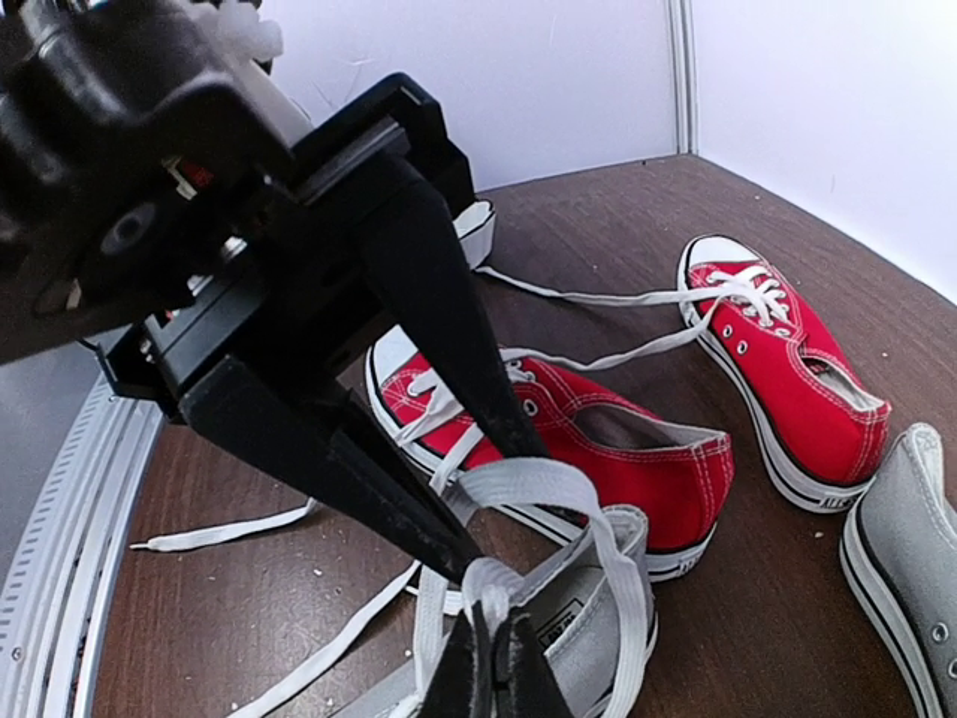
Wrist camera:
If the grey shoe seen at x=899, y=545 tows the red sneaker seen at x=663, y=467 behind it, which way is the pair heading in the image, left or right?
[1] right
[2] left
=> [1]
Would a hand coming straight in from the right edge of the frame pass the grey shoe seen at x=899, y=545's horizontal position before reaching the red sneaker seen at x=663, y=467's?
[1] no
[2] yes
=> [2]
